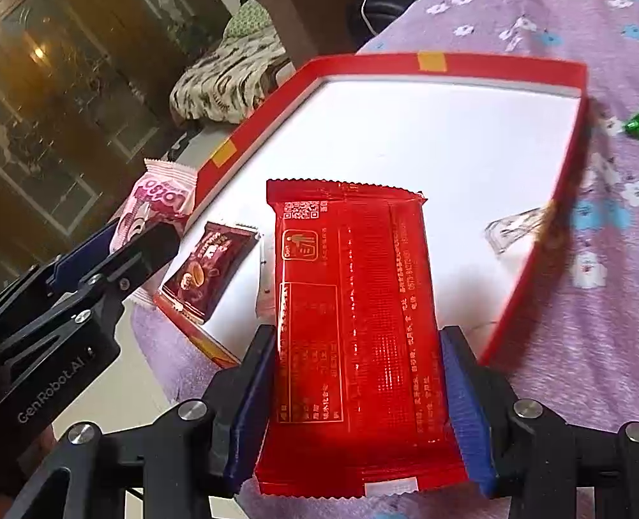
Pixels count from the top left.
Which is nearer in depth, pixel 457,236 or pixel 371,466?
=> pixel 371,466
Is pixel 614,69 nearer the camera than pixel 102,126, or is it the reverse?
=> pixel 614,69
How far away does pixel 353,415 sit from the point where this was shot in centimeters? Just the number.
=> 10.1
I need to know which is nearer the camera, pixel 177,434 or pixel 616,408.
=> pixel 177,434
